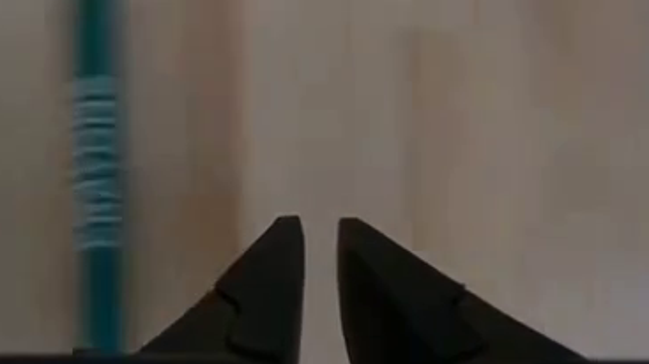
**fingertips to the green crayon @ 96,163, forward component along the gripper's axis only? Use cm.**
1.3cm

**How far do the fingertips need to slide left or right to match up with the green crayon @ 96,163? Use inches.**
left: 1.8in

